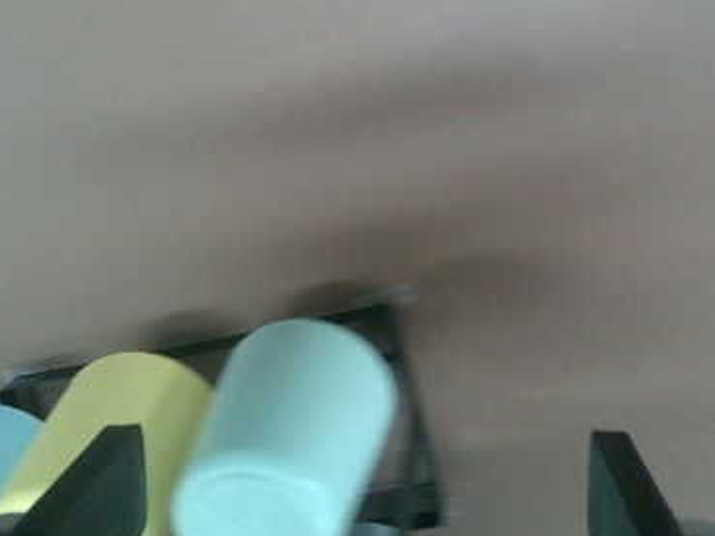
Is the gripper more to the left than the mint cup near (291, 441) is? No
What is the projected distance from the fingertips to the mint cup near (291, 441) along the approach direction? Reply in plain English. Close to 9.2 cm.
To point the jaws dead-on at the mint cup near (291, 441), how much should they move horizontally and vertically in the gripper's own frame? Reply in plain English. It's 3.4 cm left and 4.4 cm down in the gripper's frame.
